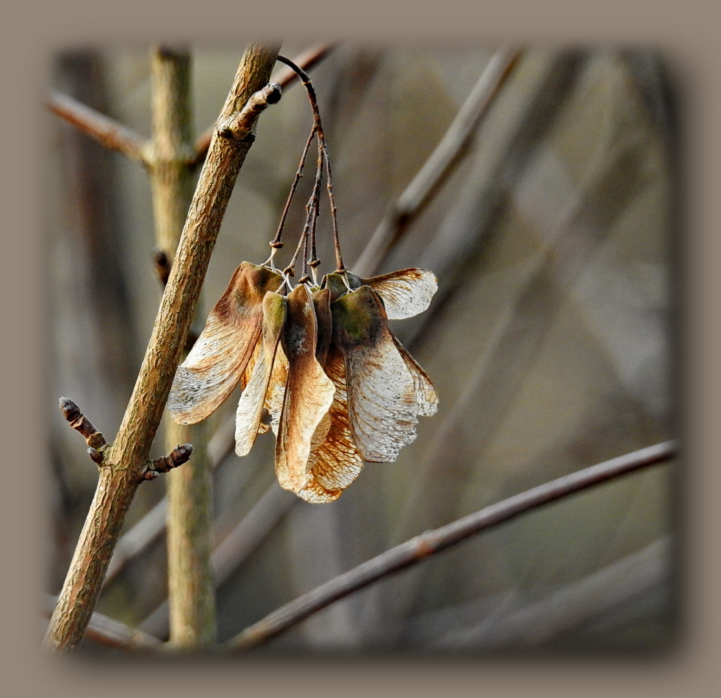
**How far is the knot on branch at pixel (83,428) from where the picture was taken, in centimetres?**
24.0 centimetres

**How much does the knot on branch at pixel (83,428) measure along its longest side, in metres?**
0.015 metres

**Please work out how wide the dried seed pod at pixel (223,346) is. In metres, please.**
0.012 metres

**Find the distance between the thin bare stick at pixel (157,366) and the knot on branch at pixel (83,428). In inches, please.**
0.8 inches

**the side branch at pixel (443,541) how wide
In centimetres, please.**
0.5 centimetres

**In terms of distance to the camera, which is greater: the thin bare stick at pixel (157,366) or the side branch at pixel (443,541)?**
the side branch

